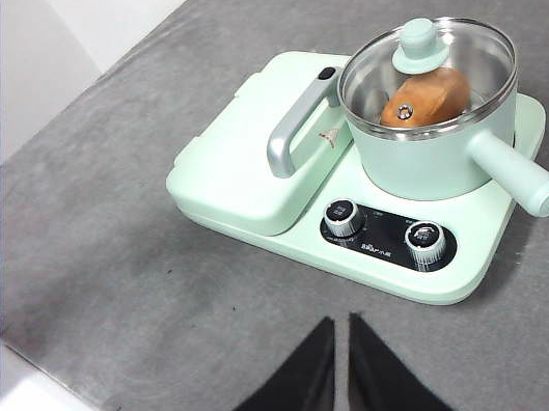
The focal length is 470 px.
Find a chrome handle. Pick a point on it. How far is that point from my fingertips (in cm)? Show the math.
Where the fingertips would meet: at (343, 332), depth ≈ 12.3 cm
Chrome handle: at (295, 128), depth ≈ 45.3 cm
Ahead = object depth - fingertip depth = 45.3 - 12.3 = 33.0 cm
Right of the fingertips ≈ -4.4 cm
Down from the fingertips ≈ -11.8 cm
Distance = √(ahead² + right² + down²) = √(33.0² + (-4.4)² + (-11.8)²) = 35.3 cm
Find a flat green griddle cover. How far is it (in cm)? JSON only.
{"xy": [258, 148], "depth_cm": 50.1}
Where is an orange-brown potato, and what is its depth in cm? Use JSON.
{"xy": [428, 99], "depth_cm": 40.2}
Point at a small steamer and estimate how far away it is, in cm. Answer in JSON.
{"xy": [434, 148], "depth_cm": 38.4}
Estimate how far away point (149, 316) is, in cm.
51.7
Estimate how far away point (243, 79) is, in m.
0.77
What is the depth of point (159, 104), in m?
0.79
